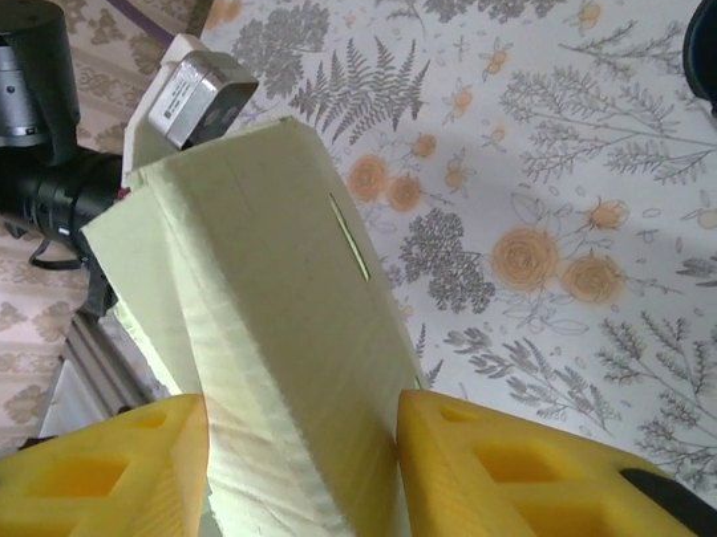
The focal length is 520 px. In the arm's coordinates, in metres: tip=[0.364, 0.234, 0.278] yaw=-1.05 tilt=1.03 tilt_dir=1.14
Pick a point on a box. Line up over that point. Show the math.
Box: pixel (266, 338)
Going straight down, the gripper lands at: (302, 415)
Error right in the image ≈ 0.005 m (measured in the arm's xy plane; from this camera angle, the point appears left of the landing spot)
Error up in the image ≈ 0.013 m
Image right, in the arm's axes = (cos(yaw), sin(yaw)) = (cos(-1.05), sin(-1.05)) = (0.498, -0.867)
Image up, in the arm's axes = (-sin(yaw), cos(yaw)) = (0.867, 0.498)
Move = error right · image right + error up · image up = 0.005 · (0.498, -0.867) + 0.013 · (0.867, 0.498) = (0.014, 0.002) m
New position = tip + move = (0.364, 0.234) + (0.014, 0.002) = (0.378, 0.236) m
Distance to move = √(0.014² + 0.002²) = 0.014 m
Lined up before moving (within 0.02 m)? 0.014 < 0.02, so yes
